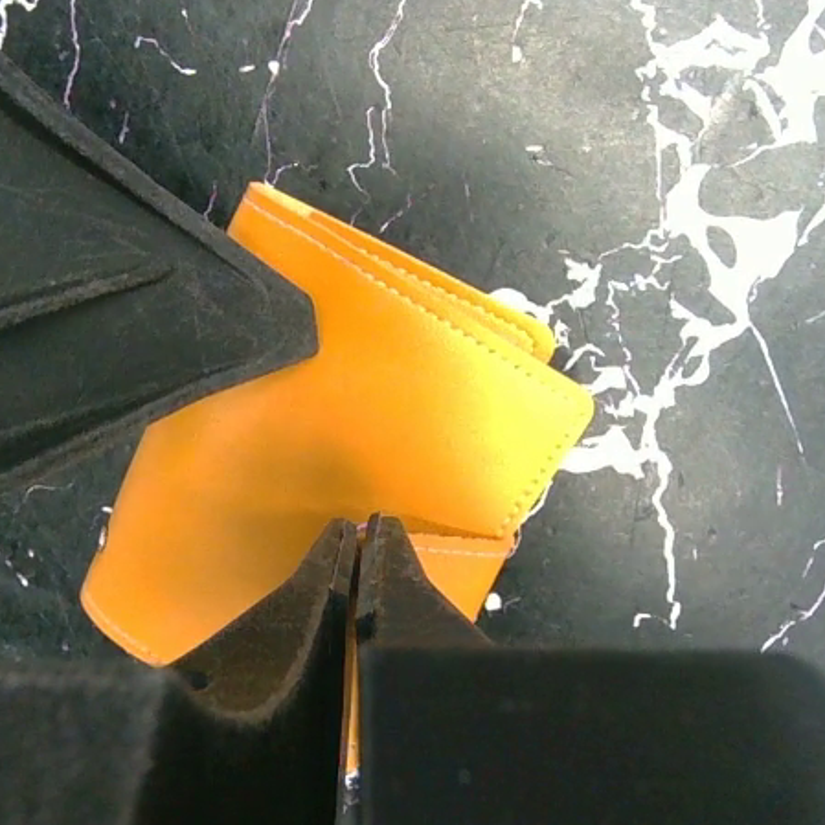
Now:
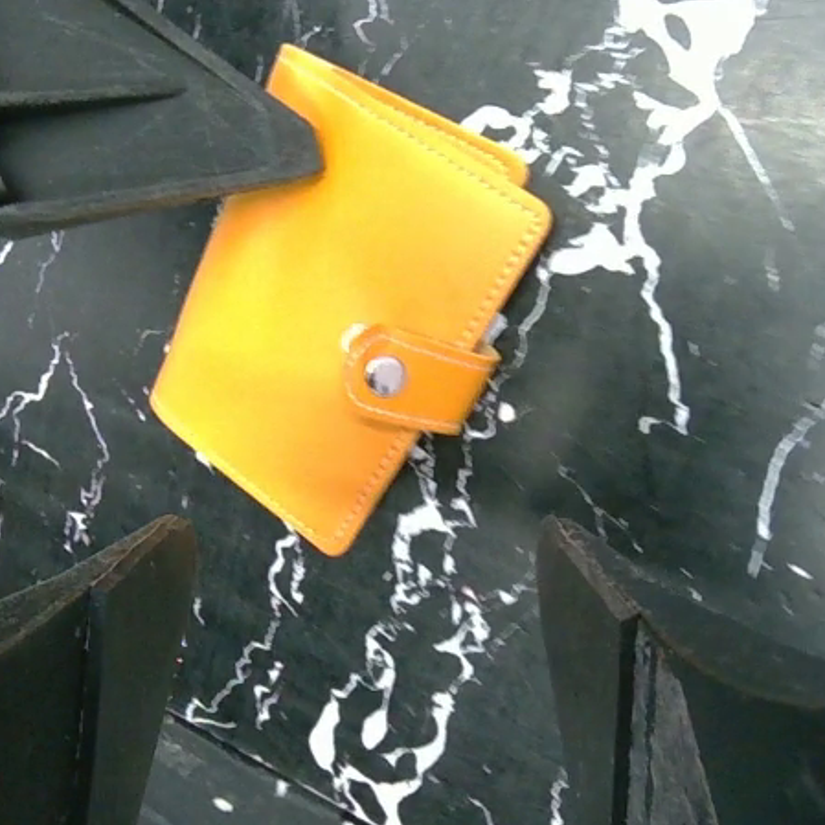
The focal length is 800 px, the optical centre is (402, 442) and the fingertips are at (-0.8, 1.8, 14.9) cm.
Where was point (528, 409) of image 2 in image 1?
[516, 599]
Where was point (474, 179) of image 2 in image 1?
[507, 364]
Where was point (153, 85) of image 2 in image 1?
[137, 272]
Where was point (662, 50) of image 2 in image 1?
[703, 261]
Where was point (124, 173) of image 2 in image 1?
[91, 385]
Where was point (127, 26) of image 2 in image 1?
[100, 190]
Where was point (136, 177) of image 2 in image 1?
[107, 388]
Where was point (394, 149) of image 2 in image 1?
[406, 323]
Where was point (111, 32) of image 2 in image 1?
[79, 199]
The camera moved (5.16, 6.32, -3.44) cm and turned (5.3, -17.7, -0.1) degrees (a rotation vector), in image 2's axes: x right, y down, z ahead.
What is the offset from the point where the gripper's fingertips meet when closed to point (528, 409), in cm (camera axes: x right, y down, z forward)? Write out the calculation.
In image 1: (516, 599)
Lens distortion: small
Without the rotation = (516, 599) rotated by (-5.3, 17.7, 0.1) degrees = (795, 699)
Disparity in y = 699 - 409 = 290 px
Pixels from centre = 699 - 442 = 257 px
Depth = (focal length * move down - pixels from centre * move ahead) / disparity = (800 * 6.32 - 257 * (-3.44)) / 290 = (5056 - (-884.08)) / 290 = 5940.08 / 290 = 20.5 cm
Right of the camera = (x - centre x) * depth / focal length = (528 - 402) * 20.5 / 800 = 3.2 cm
Down from the camera = (y - centre y) * depth / focal length = (409 - 442) * 20.5 / 800 = -0.8 cm
From the fingertips = (right, down, depth) - fingertips = (3.2, -0.8, 20.5) - (-0.8, 1.8, 14.9) = (4.0, -2.6, 5.6) cm
Between the fingers? no
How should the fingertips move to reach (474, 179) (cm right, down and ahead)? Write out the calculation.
In image 1: (507, 364)
Lens distortion: small
Without the rotation = (507, 364) rotated by (-5.3, 17.7, 0.1) degrees = (777, 435)
Disparity in x = 777 - 474 = 303 px
Pixels from centre = 777 - 402 = 375 px
Depth = (focal length * move right - pixels from centre * move ahead) / disparity = (800 * 5.16 - 375 * (-3.44)) / 303 = (4128 - (-1290)) / 303 = 5418 / 303 = 17.9 cm
Right of the camera = (x - centre x) * depth / focal length = (474 - 402) * 17.9 / 800 = 1.6 cm
Down from the camera = (y - centre y) * depth / focal length = (179 - 442) * 17.9 / 800 = -5.9 cm
From the fingertips = (right, down, depth) - fingertips = (1.6, -5.9, 17.9) - (-0.8, 1.8, 14.9) = (2.4, -7.7, 3.0) cm
Between the fingers? no
